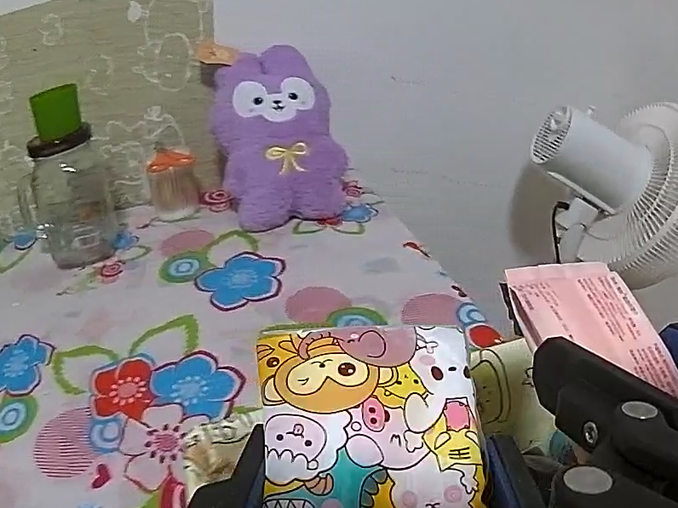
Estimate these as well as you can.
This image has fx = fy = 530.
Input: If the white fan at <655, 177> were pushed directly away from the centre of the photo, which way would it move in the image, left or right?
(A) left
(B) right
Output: B
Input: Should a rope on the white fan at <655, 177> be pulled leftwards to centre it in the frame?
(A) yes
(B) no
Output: A
